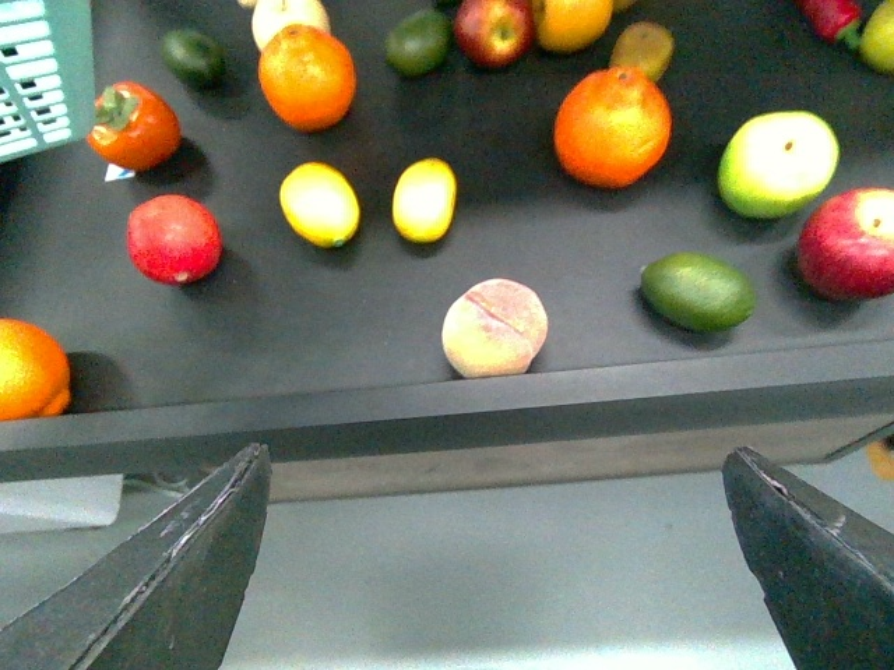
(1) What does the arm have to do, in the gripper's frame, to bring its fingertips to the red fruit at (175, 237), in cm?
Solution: Left: 23.3 centimetres, down: 8.5 centimetres, forward: 36.1 centimetres
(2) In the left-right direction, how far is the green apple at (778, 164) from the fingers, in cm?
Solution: Right: 24.3 centimetres
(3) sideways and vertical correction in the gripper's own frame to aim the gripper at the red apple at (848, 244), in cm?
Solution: Right: 26.8 centimetres, down: 6.3 centimetres
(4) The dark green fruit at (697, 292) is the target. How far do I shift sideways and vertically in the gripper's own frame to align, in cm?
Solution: Right: 16.9 centimetres, down: 9.8 centimetres
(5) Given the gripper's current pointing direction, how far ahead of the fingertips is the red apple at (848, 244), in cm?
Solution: 28.8 centimetres
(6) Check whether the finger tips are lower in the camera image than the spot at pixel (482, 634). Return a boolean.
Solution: False
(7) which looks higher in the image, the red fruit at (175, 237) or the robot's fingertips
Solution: The red fruit at (175, 237)
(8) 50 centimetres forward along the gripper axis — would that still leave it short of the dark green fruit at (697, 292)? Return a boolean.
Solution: False
